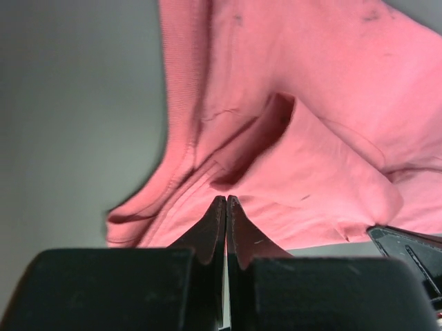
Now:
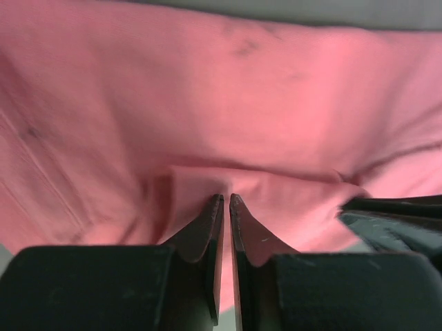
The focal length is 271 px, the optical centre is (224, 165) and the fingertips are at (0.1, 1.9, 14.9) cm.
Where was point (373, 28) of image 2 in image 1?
out of view
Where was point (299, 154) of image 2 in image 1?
[364, 127]
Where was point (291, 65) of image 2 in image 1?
[390, 43]
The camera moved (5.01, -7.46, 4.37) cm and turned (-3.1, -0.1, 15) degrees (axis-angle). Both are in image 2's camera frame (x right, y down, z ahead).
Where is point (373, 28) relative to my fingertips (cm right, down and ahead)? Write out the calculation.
In image 1: out of view, so can't triangulate
Estimated depth ≈ 16.9 cm
Right of the camera ≈ 9.4 cm
Down from the camera ≈ -8.7 cm
Offset = (right, down, depth) − fingertips = (9.4, -8.7, 16.9) − (0.1, 1.9, 14.9) = (9.3, -10.6, 2.0) cm
Between the fingers? no
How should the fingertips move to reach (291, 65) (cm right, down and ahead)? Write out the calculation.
In image 1: (390, 43)
Lens distortion: small
Without the rotation = (390, 43) rotated by (3.1, 0.1, -15) degrees = (355, -16)
Disparity in y = -16 − 65 = -81 px
Pixels from centre = -16 − 165 = -181 px
Depth = (focal length × move down − pixels from centre × move ahead) ÷ disparity = (271 × (-7.46) − (-181) × 4.37) ÷ (-81) = (-2021.66 − (-790.97)) ÷ (-81) = -1230.69 ÷ (-81) = 15.2 cm
Right of the camera = (x − centre x) × depth ÷ focal length = (291 − 224) × 15.2 ÷ 271 = 3.8 cm
Down from the camera = (y − centre y) × depth ÷ focal length = (65 − 165) × 15.2 ÷ 271 = -5.6 cm
Offset = (right, down, depth) − fingertips = (3.8, -5.6, 15.2) − (0.1, 1.9, 14.9) = (3.7, -7.5, 0.3) cm
Between the fingers? no
